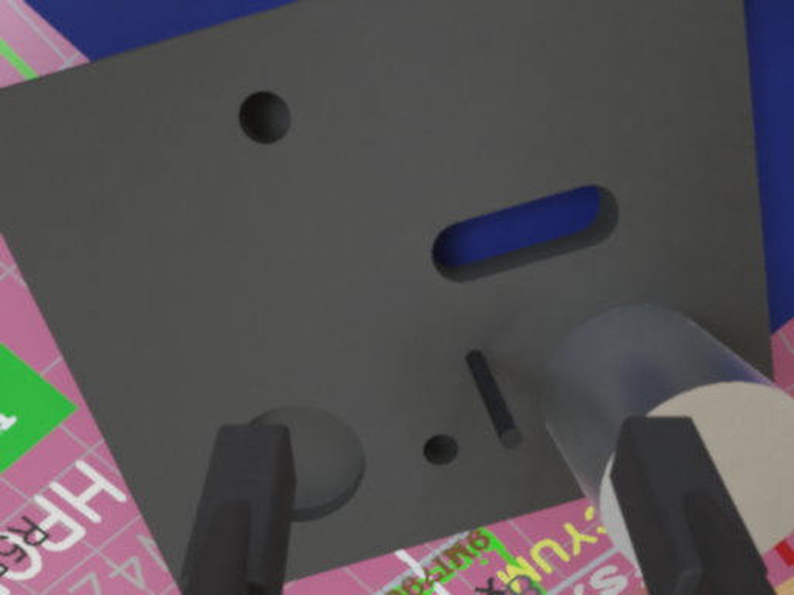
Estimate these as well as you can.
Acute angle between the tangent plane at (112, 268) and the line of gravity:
90°
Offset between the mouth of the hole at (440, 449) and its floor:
1 cm
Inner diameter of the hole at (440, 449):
1 cm
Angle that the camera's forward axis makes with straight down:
21°
